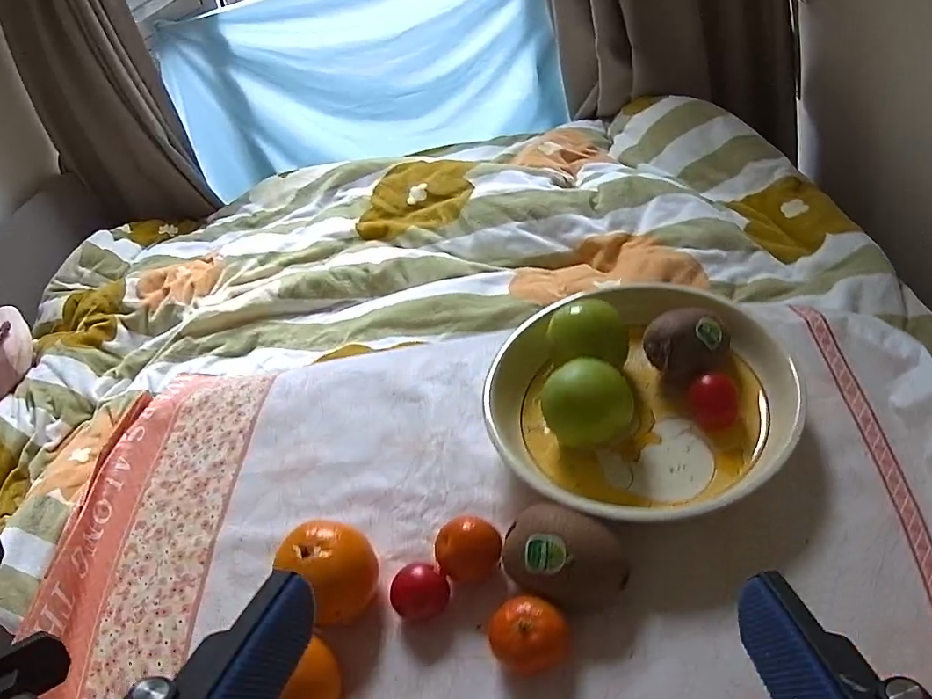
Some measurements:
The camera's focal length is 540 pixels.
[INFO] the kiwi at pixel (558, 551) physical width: 4.5cm
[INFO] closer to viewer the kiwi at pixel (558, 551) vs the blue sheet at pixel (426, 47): the kiwi
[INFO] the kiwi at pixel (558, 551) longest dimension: 6.3cm
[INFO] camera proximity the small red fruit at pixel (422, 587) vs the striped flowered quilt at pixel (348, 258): the small red fruit
